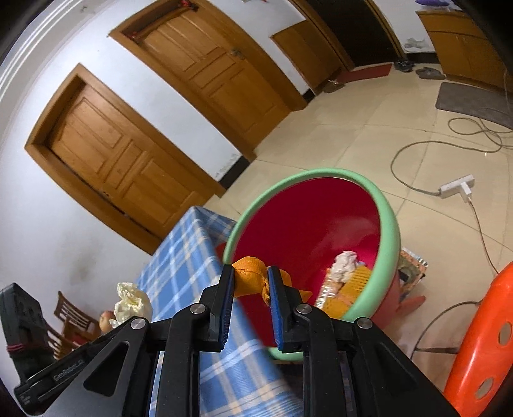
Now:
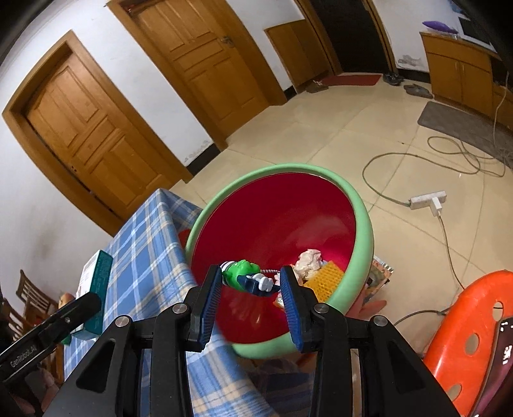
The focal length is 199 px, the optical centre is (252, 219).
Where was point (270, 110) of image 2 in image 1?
[292, 116]
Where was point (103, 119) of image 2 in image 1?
[128, 143]
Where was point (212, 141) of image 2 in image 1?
[240, 154]
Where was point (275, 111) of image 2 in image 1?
[298, 116]
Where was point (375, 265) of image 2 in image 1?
[410, 261]
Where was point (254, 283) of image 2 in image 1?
moved
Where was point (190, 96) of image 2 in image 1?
[211, 112]
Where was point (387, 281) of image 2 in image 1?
[423, 275]
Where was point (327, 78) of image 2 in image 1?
[341, 76]
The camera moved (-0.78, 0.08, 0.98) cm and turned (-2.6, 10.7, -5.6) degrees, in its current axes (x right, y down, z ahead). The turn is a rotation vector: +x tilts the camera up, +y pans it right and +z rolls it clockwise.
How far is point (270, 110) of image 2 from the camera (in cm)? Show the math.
Same point in image 1: (292, 116)
Lens distortion: too large to triangulate
Depth ≈ 195.0 cm
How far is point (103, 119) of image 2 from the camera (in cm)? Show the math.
Same point in image 1: (128, 143)
Lens distortion: too large to triangulate
Depth ≈ 124.8 cm
